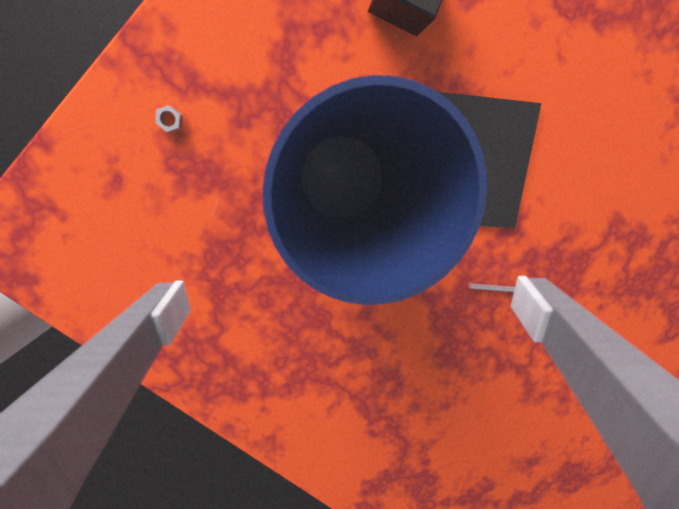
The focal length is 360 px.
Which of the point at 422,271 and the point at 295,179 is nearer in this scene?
the point at 422,271

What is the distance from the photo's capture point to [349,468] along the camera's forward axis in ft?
0.999

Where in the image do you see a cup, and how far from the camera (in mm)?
[374, 189], 239 mm

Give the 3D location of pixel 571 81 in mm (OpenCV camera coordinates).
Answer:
(151, -113, 238)

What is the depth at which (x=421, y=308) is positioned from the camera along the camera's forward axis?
0.271 metres

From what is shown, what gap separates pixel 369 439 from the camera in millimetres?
299

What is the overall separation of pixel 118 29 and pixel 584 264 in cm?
116.5

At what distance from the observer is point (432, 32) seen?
221 mm

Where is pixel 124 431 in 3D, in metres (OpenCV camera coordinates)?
(-0.741, 0.611, 1.260)

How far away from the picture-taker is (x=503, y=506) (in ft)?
1.106

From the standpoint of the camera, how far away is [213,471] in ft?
4.425

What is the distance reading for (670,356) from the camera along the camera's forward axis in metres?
0.311

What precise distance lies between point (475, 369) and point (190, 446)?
1342 millimetres

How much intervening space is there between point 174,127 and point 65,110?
0.204ft

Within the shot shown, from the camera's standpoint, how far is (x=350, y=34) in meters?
0.216

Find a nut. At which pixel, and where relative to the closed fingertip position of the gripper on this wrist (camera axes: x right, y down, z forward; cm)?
(160, 119), offset (-10.7, -9.0, 10.5)

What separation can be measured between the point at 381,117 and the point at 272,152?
0.216ft

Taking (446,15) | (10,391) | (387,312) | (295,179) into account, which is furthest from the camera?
(10,391)
